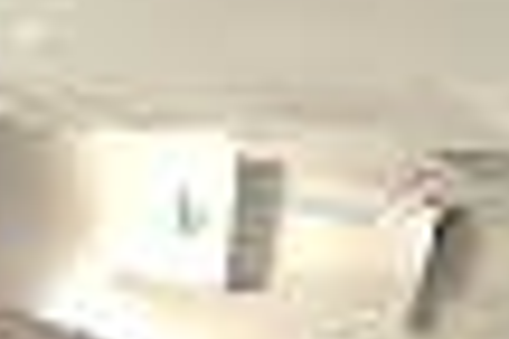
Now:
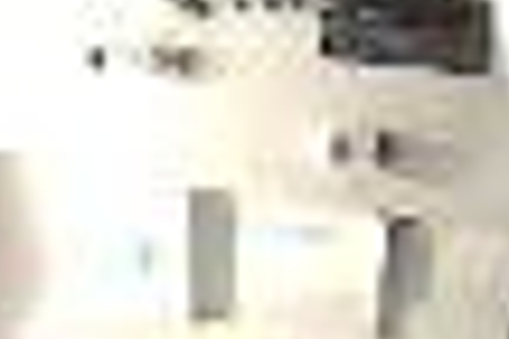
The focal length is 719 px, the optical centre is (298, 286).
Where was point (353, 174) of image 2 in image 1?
[409, 159]
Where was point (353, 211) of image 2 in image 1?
[404, 196]
